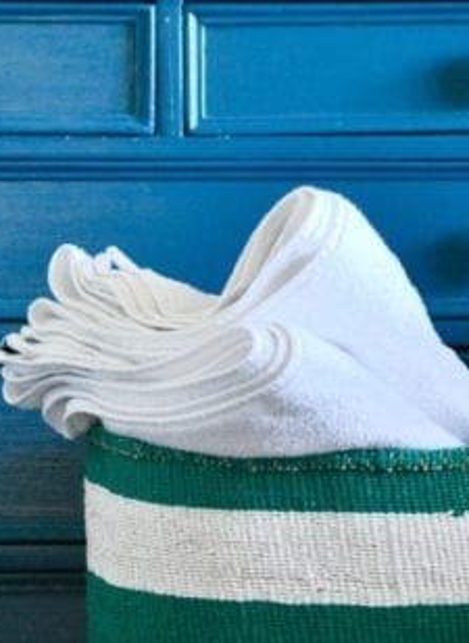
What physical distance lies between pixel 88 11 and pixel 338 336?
0.44 meters

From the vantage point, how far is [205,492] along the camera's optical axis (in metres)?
1.44

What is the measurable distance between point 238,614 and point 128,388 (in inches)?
7.2

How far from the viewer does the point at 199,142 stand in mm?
1697

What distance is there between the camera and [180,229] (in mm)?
1714

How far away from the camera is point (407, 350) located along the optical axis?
144cm

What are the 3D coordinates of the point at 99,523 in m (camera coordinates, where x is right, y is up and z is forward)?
(-0.10, -0.15, 1.53)

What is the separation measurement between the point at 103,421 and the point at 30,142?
1.00 ft

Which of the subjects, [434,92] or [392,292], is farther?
[434,92]

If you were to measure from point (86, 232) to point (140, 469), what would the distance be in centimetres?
31

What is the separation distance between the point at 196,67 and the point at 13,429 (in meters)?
0.34

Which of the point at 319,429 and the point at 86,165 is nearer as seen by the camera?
the point at 319,429

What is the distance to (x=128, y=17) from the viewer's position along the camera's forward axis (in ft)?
5.61

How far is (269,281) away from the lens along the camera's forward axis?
56.4 inches

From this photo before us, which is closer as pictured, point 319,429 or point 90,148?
point 319,429

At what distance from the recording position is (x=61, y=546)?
5.69ft

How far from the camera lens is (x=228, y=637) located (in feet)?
4.70

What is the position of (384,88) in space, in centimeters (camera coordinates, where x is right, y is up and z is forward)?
(13, 19, 170)

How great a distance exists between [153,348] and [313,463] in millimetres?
144

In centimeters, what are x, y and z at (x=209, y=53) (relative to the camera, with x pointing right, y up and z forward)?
(-2, 22, 171)

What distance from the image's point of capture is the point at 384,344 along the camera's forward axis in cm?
143
